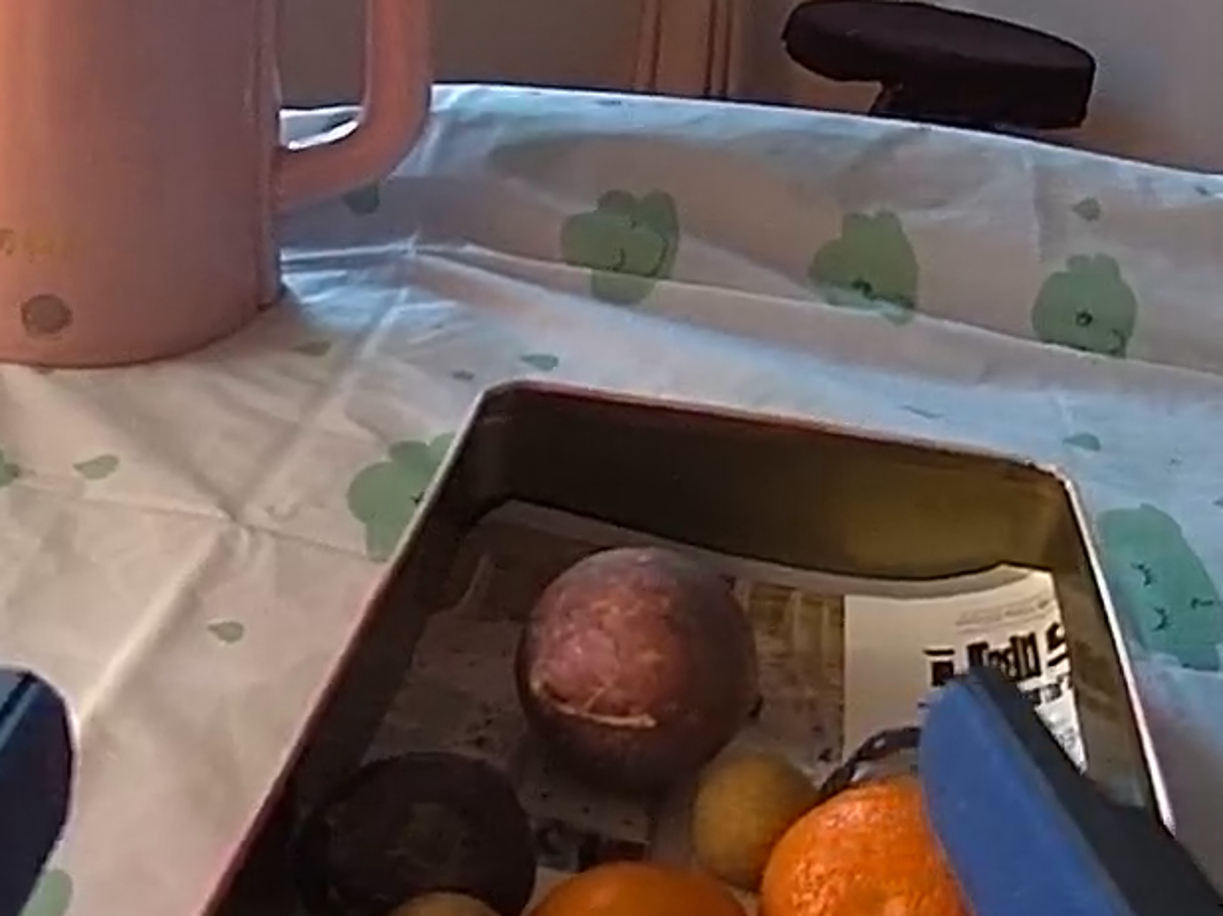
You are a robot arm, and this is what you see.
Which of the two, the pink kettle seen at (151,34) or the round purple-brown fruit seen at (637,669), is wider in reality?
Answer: pink kettle
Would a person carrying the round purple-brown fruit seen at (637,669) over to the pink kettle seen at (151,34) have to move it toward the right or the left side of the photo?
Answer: left
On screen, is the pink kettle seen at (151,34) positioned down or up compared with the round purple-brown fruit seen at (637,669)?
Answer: up
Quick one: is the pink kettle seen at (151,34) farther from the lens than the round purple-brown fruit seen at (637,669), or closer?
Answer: farther
